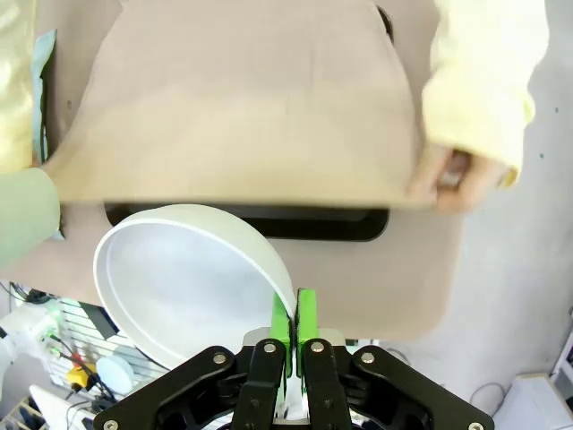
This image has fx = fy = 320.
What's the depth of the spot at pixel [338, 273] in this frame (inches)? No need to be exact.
About 17 inches.
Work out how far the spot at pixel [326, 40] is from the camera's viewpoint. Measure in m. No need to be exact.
About 0.33 metres.
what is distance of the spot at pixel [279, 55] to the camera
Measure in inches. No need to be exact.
About 13 inches.
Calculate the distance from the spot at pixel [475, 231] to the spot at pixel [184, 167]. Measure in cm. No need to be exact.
About 129 centimetres.
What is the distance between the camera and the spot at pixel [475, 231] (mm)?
About 1257 millimetres.
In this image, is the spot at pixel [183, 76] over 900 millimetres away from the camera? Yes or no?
No.
